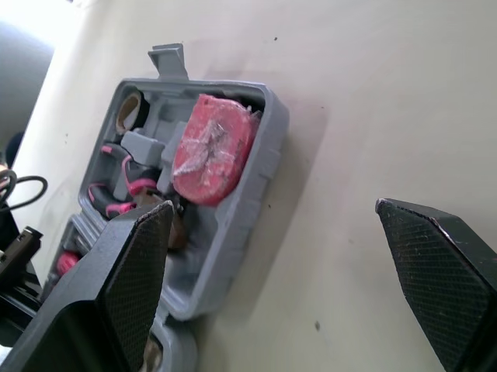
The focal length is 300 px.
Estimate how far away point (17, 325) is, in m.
0.229
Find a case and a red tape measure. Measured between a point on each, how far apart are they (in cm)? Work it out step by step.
Case: at (260, 174), depth ≈ 14.4 cm
Red tape measure: at (210, 151), depth ≈ 15.6 cm
Difference in the image plane ≈ 2.8 cm
Depth difference = 15.6 − 14.4 = 1.2 cm
Total distance = √(difference in the image plane² + depth difference²) = √(2.8² + 1.2²) = 3.0 cm
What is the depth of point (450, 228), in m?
0.071
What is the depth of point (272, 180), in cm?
15.0
